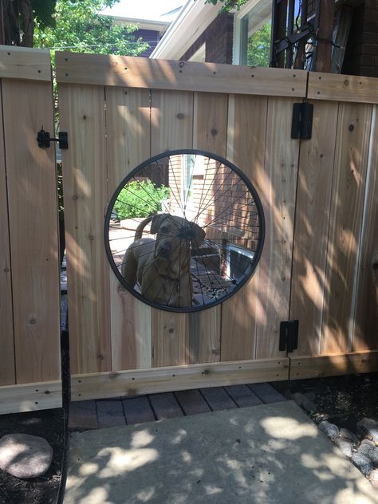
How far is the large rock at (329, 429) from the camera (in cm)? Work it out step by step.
Edges: (321, 421), (338, 437)
Actual size: about 11.9 cm
Apparent size = sqrt((338 - 321)^2 + (437 - 421)^2) = 23 px
Focal length: about 440 px
Distance = focal length * actual size / apparent size = 440 * 11.9 / 23 = 227.7 cm
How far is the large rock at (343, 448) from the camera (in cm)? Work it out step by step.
Edges: (335, 438), (352, 454)
Actual size: about 11.4 cm
Apparent size = sqrt((352 - 335)^2 + (454 - 438)^2) = 23 px
Distance = focal length * actual size / apparent size = 440 * 11.4 / 23 = 218.1 cm
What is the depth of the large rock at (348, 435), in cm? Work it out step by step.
Edges: (339, 430), (358, 440)
Actual size: about 10.9 cm
Apparent size = sqrt((358 - 339)^2 + (440 - 430)^2) = 21 px
Distance = focal length * actual size / apparent size = 440 * 10.9 / 21 = 228.4 cm
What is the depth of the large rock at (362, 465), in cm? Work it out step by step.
Edges: (353, 452), (371, 472)
Actual size: about 12.0 cm
Apparent size = sqrt((371 - 353)^2 + (472 - 452)^2) = 27 px
Distance = focal length * actual size / apparent size = 440 * 12.0 / 27 = 195.6 cm
